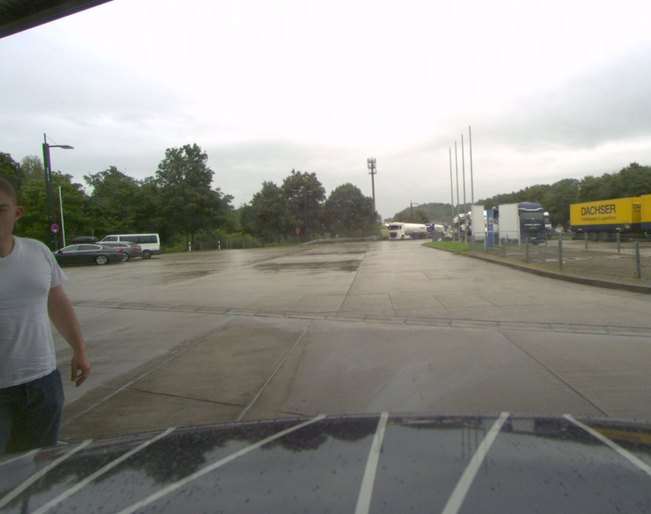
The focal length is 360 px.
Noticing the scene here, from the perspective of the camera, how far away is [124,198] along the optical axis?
44.9 m

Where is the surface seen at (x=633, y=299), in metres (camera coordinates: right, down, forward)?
(6.77, 0.96, 6.85)

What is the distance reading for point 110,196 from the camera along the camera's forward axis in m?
43.6

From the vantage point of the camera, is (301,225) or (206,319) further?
(301,225)

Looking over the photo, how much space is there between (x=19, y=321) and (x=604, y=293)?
9996 millimetres

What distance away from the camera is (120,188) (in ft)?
142

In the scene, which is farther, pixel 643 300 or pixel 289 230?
pixel 289 230

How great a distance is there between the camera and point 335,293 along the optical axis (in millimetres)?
9887

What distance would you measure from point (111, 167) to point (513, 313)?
93180 millimetres

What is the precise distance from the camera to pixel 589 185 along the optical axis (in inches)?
1939

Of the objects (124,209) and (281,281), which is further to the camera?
(124,209)

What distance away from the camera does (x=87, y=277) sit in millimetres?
17994

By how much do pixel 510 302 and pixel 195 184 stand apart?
144 ft

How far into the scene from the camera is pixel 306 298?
30.9 feet

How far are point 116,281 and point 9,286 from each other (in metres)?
15.6

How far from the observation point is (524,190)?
7095 cm

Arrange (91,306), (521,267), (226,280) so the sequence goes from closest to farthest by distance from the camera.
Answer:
(91,306), (521,267), (226,280)

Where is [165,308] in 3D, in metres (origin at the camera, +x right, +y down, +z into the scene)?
(-3.61, 1.17, 9.17)

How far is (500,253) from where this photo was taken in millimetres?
17009

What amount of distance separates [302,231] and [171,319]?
59.8 meters

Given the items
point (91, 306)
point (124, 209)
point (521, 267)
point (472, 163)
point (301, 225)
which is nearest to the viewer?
point (91, 306)

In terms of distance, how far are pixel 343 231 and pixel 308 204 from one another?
996 cm

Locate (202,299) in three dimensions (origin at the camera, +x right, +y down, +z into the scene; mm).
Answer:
(-3123, 1092, 10224)
